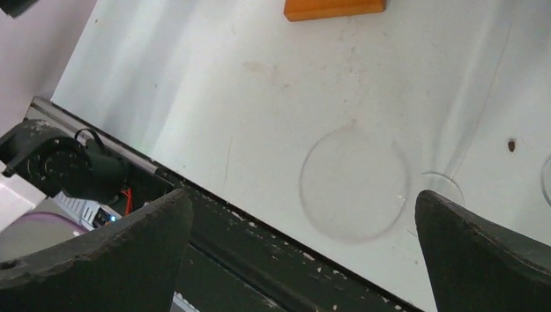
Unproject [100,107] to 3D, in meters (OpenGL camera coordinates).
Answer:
(-0.276, 0.078, -0.622)

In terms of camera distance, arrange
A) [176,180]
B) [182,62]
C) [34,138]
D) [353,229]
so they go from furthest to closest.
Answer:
[182,62] → [176,180] → [34,138] → [353,229]

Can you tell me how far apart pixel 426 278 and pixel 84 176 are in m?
0.398

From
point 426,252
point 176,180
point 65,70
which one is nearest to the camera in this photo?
point 426,252

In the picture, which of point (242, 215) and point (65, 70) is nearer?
point (242, 215)

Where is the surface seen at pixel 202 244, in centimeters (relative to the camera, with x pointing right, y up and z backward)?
(-8.6, -10.5, -45.9)

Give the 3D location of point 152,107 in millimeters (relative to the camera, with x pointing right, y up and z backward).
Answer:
(-177, 71, -561)

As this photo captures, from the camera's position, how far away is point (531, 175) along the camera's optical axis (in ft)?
1.008

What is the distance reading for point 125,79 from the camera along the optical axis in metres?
0.606

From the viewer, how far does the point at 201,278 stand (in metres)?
0.445

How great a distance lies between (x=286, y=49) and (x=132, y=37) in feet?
0.959

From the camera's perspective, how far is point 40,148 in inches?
16.89

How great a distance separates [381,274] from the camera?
0.352 m

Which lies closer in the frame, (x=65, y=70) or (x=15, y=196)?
(x=15, y=196)

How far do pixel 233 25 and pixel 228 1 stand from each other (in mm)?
42

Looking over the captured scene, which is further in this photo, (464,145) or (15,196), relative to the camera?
(15,196)

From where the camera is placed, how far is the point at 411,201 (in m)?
0.353

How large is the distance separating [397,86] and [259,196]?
194mm

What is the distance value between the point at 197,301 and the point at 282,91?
0.864 ft

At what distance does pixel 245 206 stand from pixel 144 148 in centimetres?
19.6

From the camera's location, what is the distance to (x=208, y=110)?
506mm

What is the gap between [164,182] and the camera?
510 millimetres

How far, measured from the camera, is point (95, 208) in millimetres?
573
